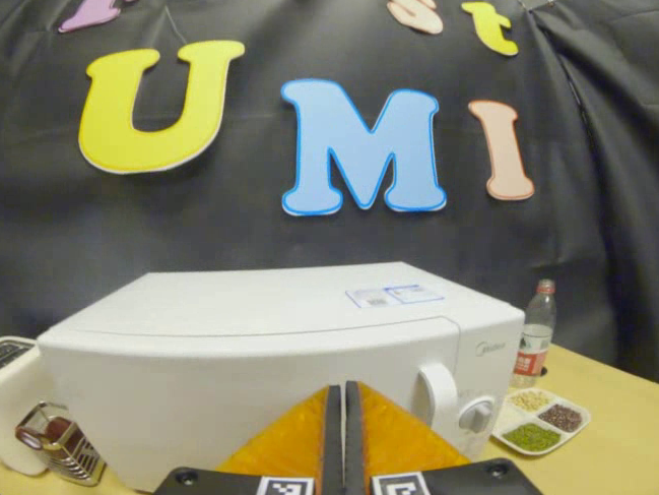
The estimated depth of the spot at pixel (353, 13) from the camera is 61.7 cm.
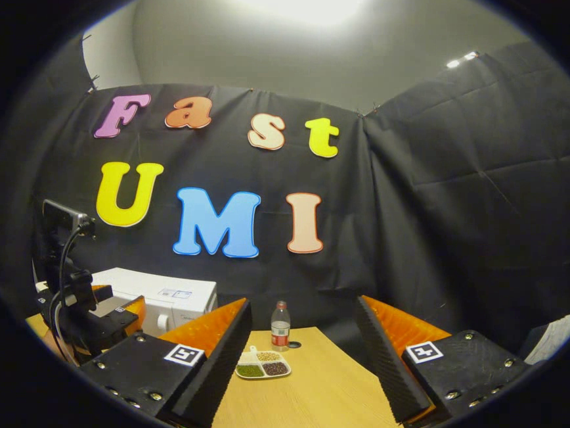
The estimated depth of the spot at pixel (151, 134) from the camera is 78.8 cm.
